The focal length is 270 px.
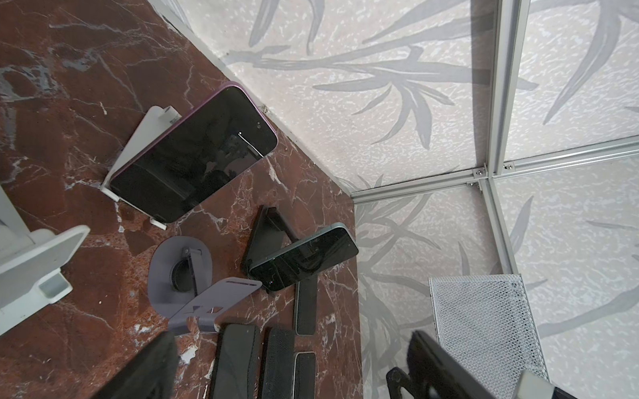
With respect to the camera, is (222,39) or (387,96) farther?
(387,96)

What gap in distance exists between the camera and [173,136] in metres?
0.21

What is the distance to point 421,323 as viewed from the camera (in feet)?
2.47

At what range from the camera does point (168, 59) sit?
320 mm

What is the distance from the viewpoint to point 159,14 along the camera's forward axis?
1.043ft

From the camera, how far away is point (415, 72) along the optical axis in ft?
1.60

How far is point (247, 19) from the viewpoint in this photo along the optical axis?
1.251 ft

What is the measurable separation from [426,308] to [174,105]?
29.36 inches

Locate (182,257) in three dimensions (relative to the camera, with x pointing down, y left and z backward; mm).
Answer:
(62, 158, -294)

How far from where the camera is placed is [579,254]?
66.3 cm

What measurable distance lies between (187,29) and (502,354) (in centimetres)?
85.9

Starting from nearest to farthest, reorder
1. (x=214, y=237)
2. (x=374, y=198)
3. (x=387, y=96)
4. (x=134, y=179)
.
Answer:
(x=134, y=179) → (x=214, y=237) → (x=387, y=96) → (x=374, y=198)

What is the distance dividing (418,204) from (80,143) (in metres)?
0.81

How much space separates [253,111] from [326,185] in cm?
49.3

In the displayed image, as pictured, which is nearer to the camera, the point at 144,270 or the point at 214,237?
the point at 144,270

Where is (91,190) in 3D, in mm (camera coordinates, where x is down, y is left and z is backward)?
(-7, 208, -224)

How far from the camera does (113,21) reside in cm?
26.3

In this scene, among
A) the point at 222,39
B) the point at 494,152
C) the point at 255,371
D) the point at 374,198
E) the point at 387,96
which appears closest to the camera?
the point at 255,371

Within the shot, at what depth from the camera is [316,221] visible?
62.3 centimetres

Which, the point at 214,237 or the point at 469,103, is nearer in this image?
the point at 214,237

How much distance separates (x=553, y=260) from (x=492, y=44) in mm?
503

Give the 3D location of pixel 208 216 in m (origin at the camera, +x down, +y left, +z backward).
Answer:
(0.021, 0.148, -0.342)

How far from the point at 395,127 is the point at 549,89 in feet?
0.88
